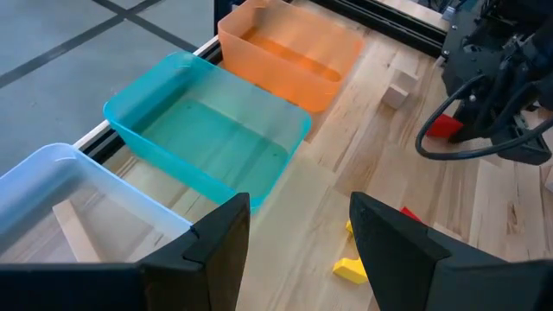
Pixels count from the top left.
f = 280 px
Input: How much does the wrist need to advance for the fingertips to be even with the tan bar at pixel [73, 238], in inches?
Output: 4.3
Input: How far should the fingers shift up or down, in the wrist frame, to be in line with the tan bar at pixel [73, 238], in inches?
Output: down by 3.7
Input: can u tell if the tan bar at pixel [73, 238] is left or right of gripper
Output: left
